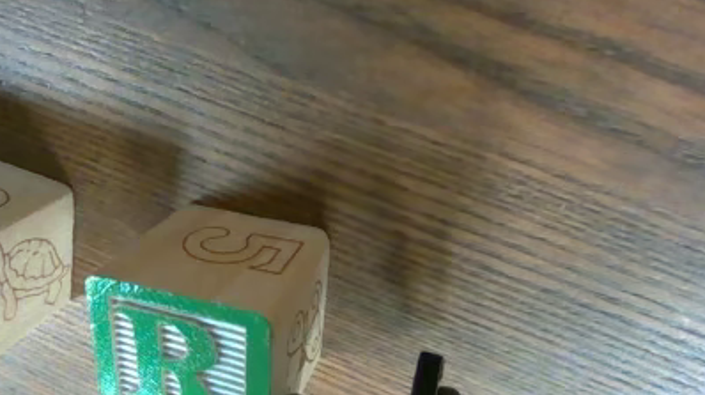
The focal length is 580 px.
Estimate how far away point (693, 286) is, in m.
0.092
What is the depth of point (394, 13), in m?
0.088
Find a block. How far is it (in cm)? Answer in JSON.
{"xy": [209, 298], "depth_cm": 8.7}
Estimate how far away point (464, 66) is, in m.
0.089
